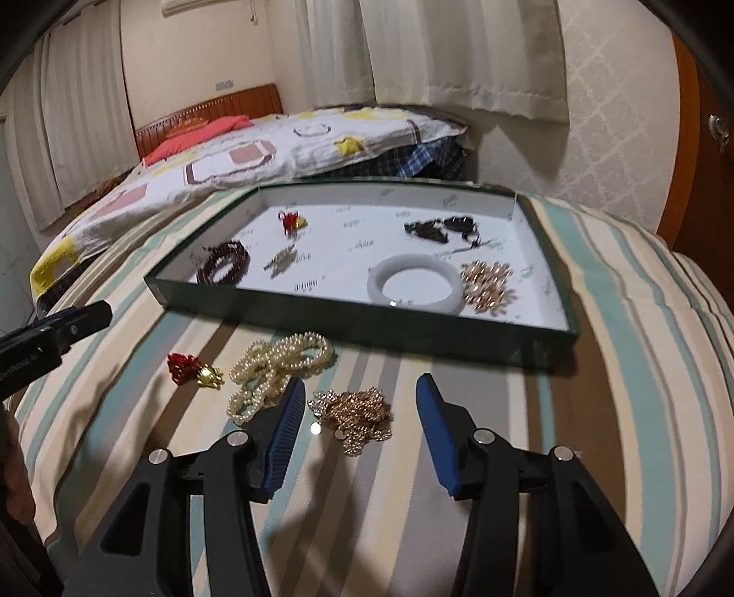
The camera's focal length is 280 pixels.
The camera's distance to the gold bead at 208,376 comes out to 0.157 meters.
The depth of the surface at 147,225 is 0.440 meters.
The gold bead at 208,376 and the surface at 147,225 are 0.496 meters apart.
